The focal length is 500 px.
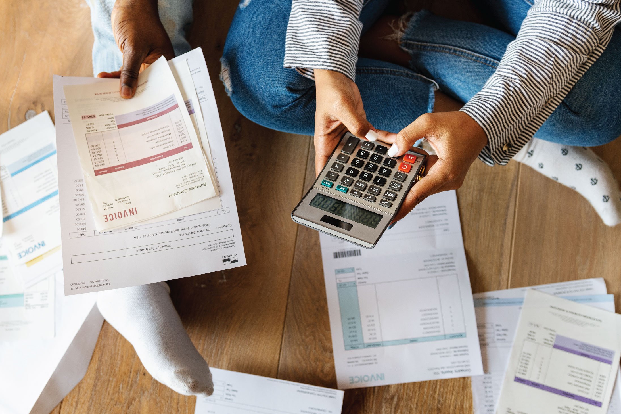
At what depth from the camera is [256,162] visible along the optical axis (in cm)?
82

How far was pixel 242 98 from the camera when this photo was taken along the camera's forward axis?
693mm

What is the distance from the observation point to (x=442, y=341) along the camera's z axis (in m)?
0.76

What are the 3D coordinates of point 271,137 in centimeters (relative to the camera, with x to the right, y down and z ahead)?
(-6, -11, 82)

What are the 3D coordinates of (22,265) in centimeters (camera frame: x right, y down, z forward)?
(-45, 9, 77)

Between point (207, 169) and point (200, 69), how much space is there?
13cm

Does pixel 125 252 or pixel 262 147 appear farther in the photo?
pixel 262 147

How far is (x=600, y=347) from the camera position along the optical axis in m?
0.76

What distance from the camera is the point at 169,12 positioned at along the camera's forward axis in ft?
2.39

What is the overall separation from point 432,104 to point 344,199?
0.81 feet

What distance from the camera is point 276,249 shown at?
0.80 metres

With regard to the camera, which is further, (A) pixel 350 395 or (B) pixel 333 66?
(A) pixel 350 395

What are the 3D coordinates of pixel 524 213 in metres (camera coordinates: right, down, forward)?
(0.34, 0.01, 0.81)

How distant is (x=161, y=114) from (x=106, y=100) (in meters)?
0.07

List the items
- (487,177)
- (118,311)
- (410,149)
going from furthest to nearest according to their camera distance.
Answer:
(487,177), (118,311), (410,149)

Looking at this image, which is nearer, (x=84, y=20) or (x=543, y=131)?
(x=543, y=131)

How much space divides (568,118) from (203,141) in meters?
0.48

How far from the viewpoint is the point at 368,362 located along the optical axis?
2.49ft

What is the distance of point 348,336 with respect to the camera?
767 millimetres

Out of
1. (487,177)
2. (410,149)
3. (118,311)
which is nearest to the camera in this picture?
(410,149)

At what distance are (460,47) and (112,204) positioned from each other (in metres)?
0.52

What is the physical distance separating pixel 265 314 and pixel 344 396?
0.17 meters

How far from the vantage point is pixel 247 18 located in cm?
68
